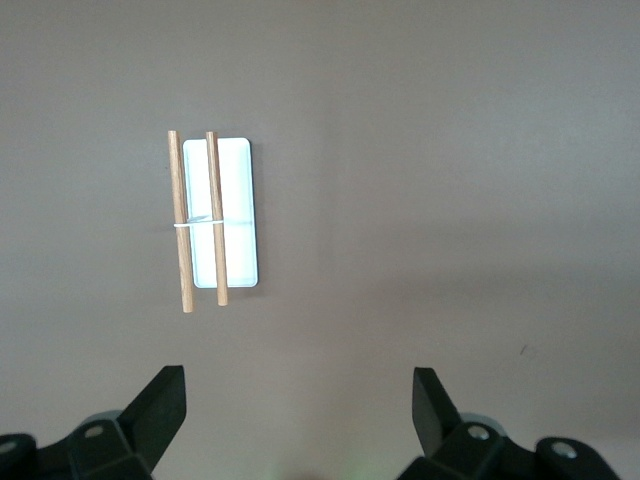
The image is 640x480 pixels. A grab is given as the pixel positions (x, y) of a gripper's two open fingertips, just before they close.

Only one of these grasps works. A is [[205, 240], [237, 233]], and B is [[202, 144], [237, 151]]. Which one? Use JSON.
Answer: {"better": "A", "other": "off_balance"}

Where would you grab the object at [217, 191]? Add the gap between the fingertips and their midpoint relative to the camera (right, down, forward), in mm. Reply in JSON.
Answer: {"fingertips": [[205, 223], [236, 218]], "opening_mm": 48, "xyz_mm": [-155, -36, 588]}

